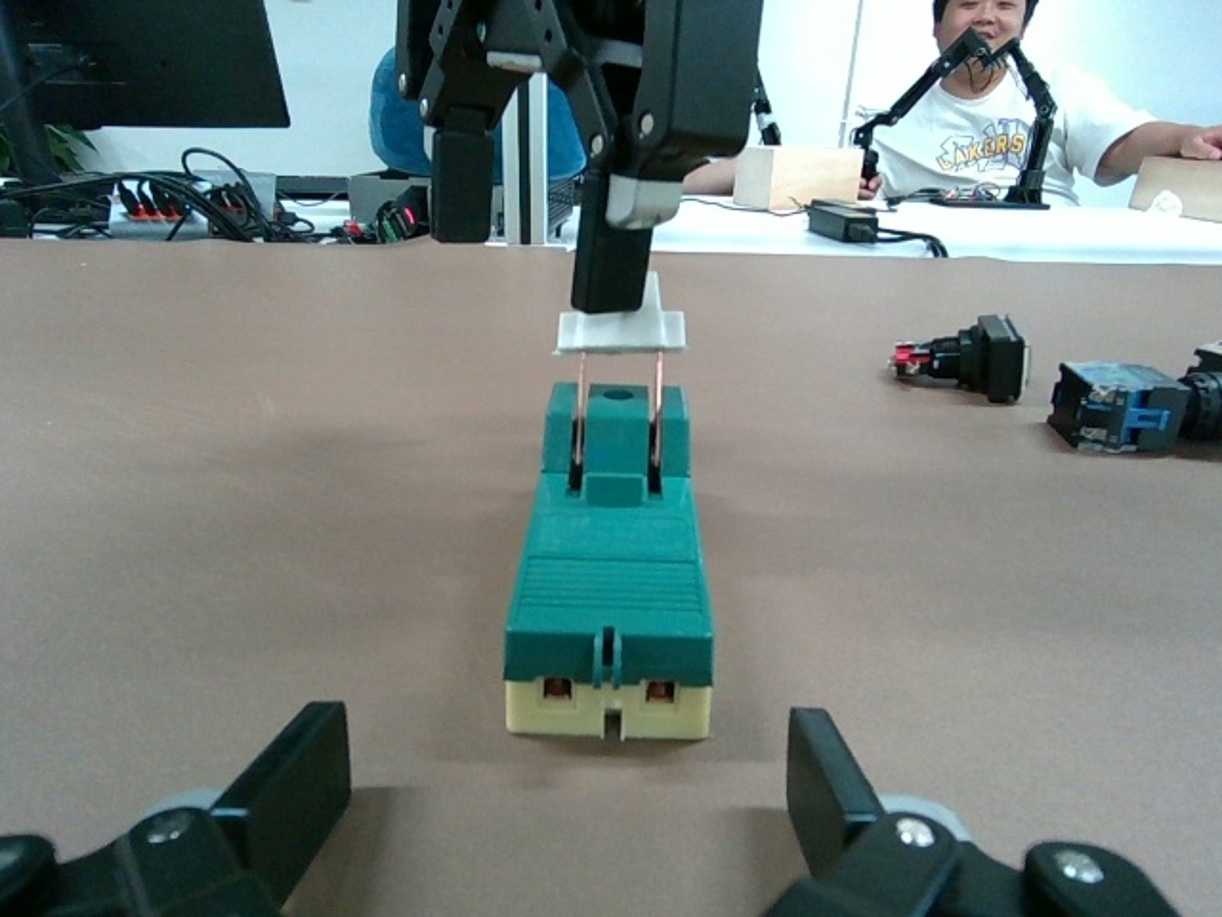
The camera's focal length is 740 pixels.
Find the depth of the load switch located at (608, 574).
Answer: 166 millimetres
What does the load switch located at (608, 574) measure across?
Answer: 42 millimetres
